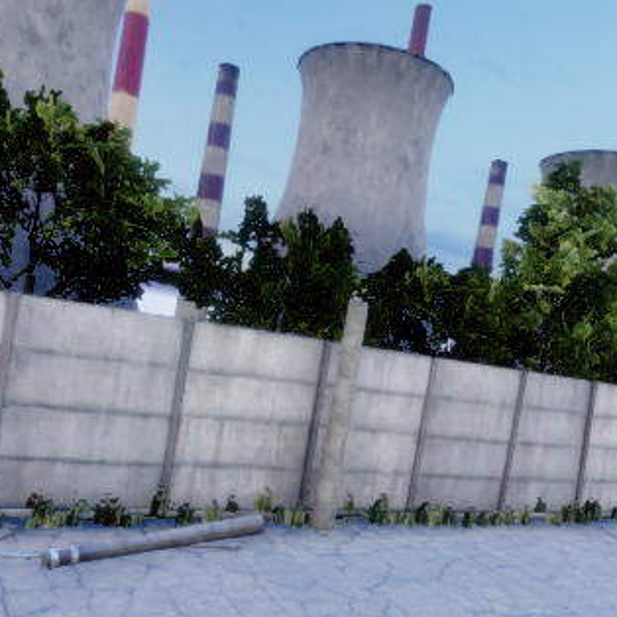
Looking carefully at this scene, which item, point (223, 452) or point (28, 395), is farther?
point (223, 452)

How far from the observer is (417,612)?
30.2ft

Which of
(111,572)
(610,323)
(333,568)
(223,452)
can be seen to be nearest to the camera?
(111,572)

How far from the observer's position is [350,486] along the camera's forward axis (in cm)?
1383

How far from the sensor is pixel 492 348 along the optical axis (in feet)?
62.8

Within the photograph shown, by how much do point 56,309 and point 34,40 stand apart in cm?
7149

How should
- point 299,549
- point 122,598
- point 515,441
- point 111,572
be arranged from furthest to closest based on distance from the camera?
point 515,441
point 299,549
point 111,572
point 122,598

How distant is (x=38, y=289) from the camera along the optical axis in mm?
66479

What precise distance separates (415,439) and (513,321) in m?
6.40

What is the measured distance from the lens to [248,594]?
8.98 meters

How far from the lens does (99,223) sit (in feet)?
54.4

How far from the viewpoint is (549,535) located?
569 inches

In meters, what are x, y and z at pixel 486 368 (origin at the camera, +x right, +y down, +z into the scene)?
(4.43, 1.55, 15.33)

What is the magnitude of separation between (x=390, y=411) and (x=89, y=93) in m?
73.6

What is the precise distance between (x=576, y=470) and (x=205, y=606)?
12.4 metres

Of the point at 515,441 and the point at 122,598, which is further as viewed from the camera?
the point at 515,441

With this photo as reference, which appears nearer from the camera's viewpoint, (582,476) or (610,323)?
(582,476)

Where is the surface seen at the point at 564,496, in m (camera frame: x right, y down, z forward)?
(7.16, 5.29, 16.86)

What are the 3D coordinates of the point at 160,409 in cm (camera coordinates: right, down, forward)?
(-279, 198, 1194)

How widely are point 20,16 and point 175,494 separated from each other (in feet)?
241

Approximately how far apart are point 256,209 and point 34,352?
871 centimetres

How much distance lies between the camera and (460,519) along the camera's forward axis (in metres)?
14.7

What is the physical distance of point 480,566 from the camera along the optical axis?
457 inches
